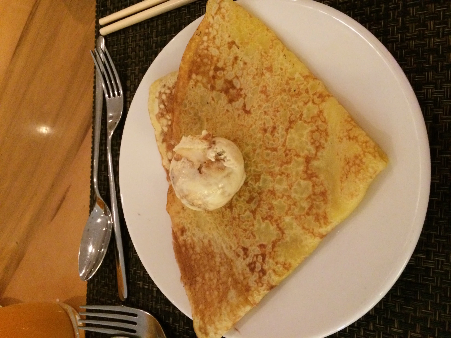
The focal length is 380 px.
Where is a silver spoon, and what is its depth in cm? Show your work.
Pixel: (100, 211)
Opposite edges: (87, 279), (102, 38)
Apparent size = √((102 - 87)² + (279 - 38)²) = 241 px
Physical size ≈ 20.6 cm
Distance = focal length · physical size / apparent size = 380 · 20.6 / 241 = 32.5 cm
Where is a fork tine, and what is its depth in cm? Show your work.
Pixel: (108, 323)
Opposite edges: (77, 320), (136, 326)
Apparent size = √((136 - 77)² + (326 - 320)²) = 59 px
Physical size ≈ 4.7 cm
Distance = focal length · physical size / apparent size = 380 · 4.7 / 59 = 30.3 cm
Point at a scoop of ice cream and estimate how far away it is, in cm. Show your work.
Pixel: (206, 170)
Opposite edges: (195, 209), (216, 137)
Apparent size = √((216 - 195)² + (209 - 137)²) = 75 px
Physical size ≈ 4.8 cm
Distance = focal length · physical size / apparent size = 380 · 4.8 / 75 = 24.3 cm
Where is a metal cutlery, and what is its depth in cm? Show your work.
Pixel: (112, 123)
Opposite edges: (105, 48), (121, 298)
Apparent size = √((121 - 105)² + (298 - 48)²) = 251 px
Physical size ≈ 21.1 cm
Distance = focal length · physical size / apparent size = 380 · 21.1 / 251 = 31.9 cm
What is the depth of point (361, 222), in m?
0.217
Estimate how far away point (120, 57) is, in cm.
33.0
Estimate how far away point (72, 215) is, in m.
0.355
